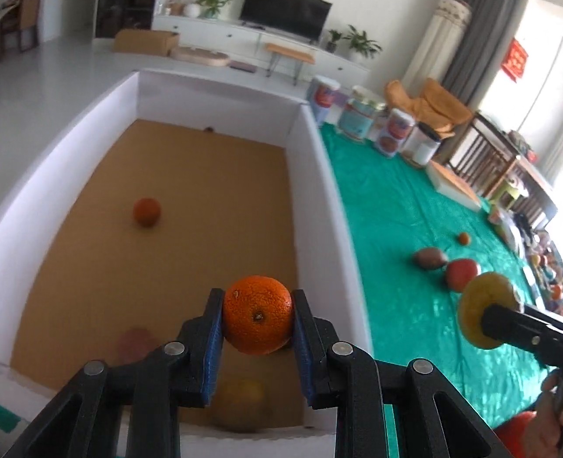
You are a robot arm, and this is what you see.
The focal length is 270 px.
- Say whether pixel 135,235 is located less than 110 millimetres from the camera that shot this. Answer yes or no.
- no
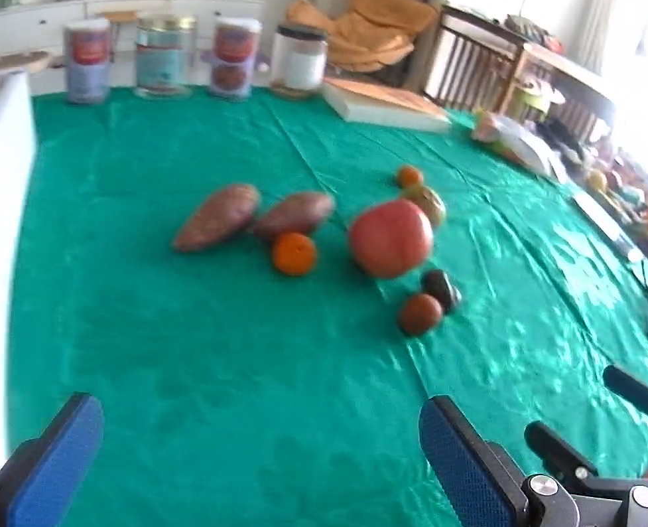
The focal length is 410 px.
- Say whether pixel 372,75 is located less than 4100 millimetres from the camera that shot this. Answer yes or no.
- yes
